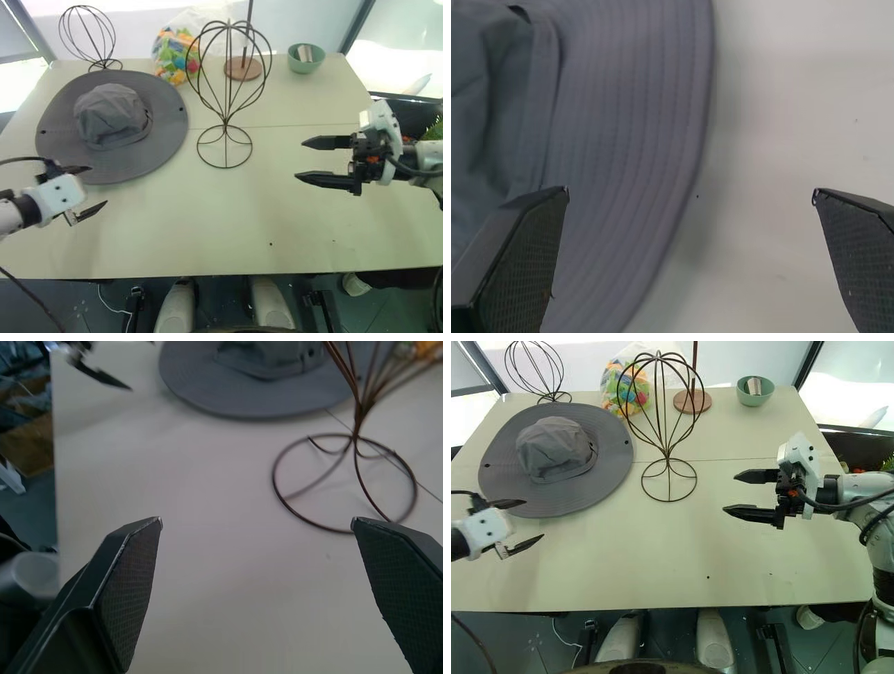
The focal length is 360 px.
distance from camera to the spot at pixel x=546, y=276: 8.2 centimetres
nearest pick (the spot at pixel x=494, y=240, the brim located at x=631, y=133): the spot at pixel x=494, y=240
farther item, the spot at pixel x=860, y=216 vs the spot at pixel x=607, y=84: the spot at pixel x=607, y=84
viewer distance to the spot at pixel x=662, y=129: 16.7 centimetres
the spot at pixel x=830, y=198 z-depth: 9.7 centimetres
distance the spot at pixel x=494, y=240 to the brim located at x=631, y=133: 11.4 centimetres
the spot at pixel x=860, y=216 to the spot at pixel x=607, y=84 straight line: 13.5 centimetres
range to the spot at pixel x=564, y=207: 9.7 centimetres
